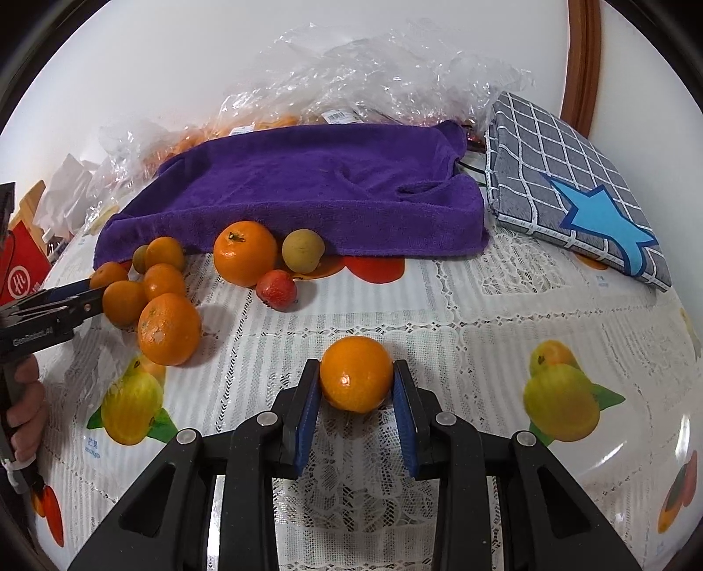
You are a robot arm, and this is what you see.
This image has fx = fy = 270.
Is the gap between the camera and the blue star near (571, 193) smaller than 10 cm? No.
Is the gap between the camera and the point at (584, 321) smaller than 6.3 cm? No.
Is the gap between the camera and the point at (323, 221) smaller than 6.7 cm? No.
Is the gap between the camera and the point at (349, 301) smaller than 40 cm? Yes.
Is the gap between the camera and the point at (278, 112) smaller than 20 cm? No.
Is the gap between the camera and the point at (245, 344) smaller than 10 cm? No.
